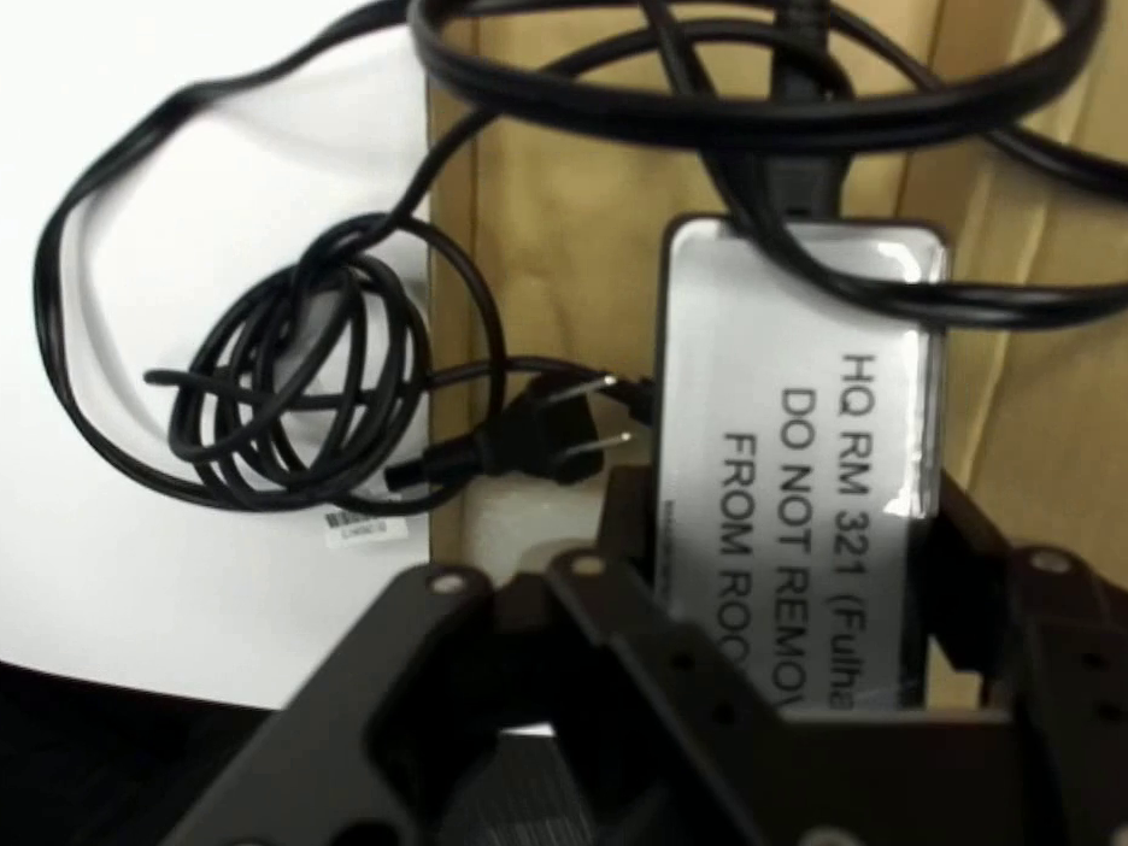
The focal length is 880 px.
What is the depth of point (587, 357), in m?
0.257
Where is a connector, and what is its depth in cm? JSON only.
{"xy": [536, 440], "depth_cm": 26.4}
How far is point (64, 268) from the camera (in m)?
0.249
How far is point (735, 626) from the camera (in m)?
0.145
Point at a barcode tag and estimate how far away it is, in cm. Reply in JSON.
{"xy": [354, 528], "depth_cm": 28.7}
